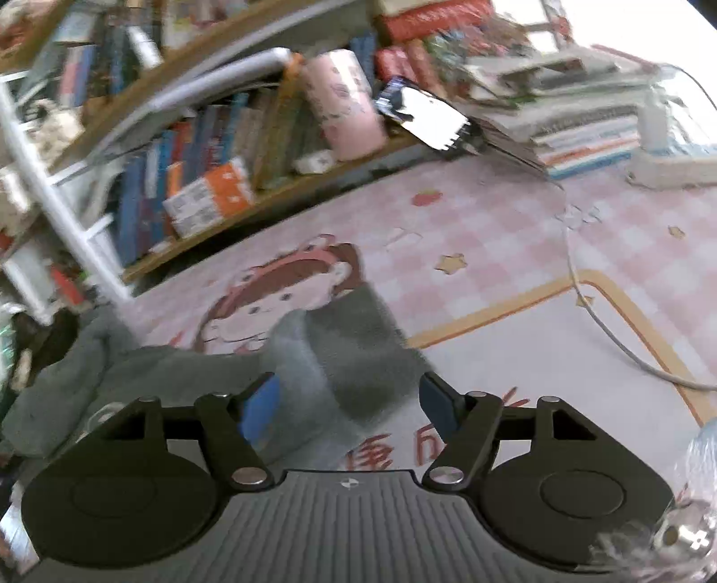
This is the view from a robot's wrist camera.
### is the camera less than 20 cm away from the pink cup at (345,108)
no

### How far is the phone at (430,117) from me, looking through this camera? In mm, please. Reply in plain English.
Measured from the camera, the phone at (430,117) is 426 mm away.

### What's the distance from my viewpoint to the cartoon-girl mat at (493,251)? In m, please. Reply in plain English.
The depth of the cartoon-girl mat at (493,251) is 0.245 m.

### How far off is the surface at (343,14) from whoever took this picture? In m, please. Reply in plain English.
Seen from the camera, the surface at (343,14) lies at a depth of 0.458 m.

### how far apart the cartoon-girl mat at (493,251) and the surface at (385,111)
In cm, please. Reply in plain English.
The surface at (385,111) lies at a distance from the cartoon-girl mat at (493,251) of about 32.7 cm.

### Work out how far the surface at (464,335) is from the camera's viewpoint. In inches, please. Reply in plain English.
In camera coordinates, the surface at (464,335) has a depth of 7.8 in.

